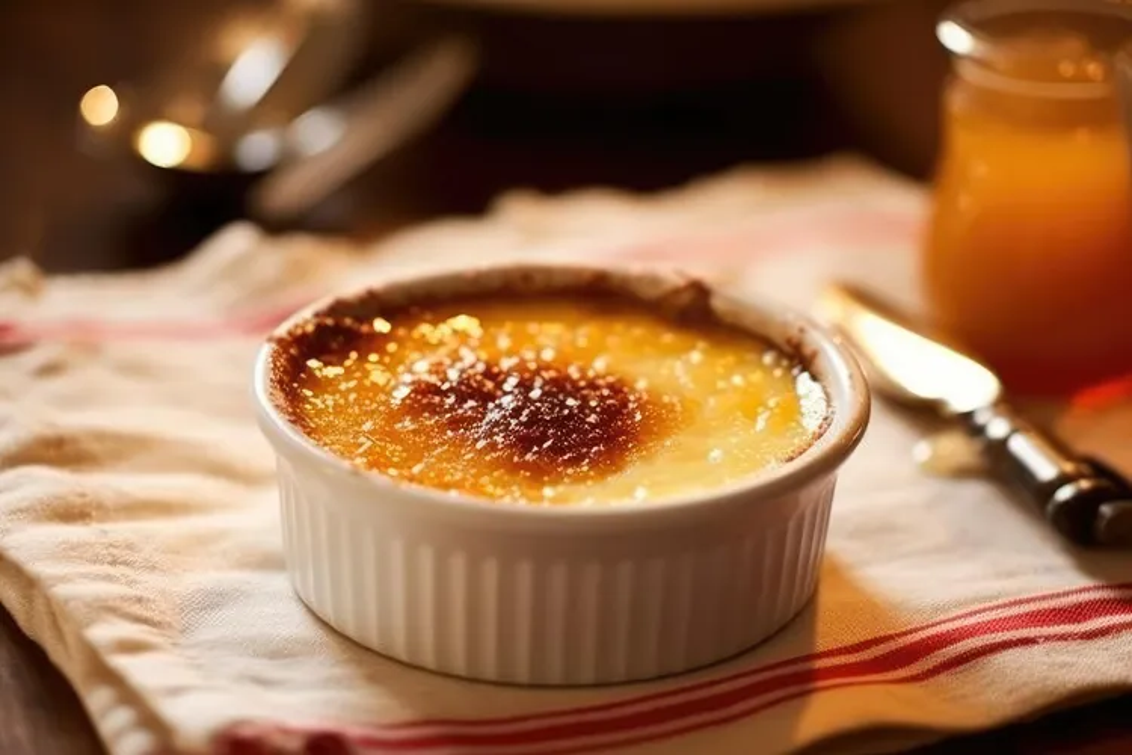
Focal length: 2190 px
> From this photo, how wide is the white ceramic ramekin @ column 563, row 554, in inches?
About 3.5 inches.
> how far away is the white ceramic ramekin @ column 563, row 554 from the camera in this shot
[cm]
About 34.8 centimeters.
